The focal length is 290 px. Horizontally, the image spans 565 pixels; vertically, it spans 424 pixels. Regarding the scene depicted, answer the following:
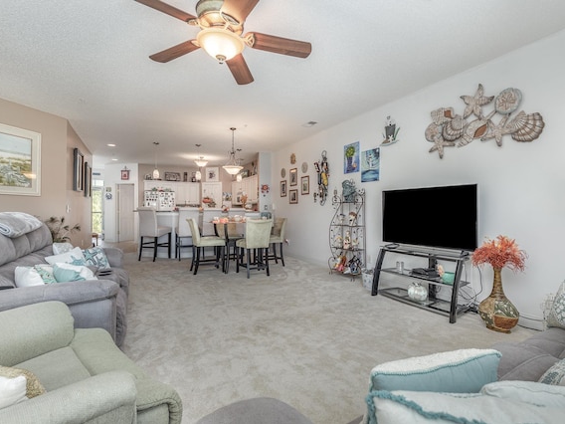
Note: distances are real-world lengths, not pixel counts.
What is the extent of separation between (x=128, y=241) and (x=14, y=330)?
30.8 ft

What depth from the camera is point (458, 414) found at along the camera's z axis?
0.45m

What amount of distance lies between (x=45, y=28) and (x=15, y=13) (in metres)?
0.19

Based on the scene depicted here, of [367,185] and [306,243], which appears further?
[306,243]

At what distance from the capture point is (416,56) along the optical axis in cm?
286

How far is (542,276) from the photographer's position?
8.47 feet

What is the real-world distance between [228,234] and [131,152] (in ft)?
14.6

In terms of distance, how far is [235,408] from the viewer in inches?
38.1

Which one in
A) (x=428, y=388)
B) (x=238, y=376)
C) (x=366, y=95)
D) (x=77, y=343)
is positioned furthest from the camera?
(x=366, y=95)

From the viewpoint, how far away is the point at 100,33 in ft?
8.43

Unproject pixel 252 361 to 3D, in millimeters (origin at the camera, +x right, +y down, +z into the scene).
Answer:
(-213, 1074, 2108)

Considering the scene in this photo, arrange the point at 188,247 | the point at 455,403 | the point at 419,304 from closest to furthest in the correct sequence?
the point at 455,403 → the point at 419,304 → the point at 188,247

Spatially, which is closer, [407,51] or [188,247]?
[407,51]

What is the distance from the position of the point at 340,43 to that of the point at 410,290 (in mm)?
2736

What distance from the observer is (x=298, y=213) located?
6439 millimetres

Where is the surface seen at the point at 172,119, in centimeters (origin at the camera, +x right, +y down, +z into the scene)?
(-184, -155, 501)

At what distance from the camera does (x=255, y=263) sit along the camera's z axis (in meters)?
5.17

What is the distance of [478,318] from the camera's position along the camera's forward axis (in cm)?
288

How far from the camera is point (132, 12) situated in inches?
90.0

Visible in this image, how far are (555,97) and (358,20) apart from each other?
1910mm

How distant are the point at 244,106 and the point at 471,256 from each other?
3.50m

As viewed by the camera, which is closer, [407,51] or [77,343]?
[77,343]

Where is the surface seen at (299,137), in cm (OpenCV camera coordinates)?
(38, -156, 615)
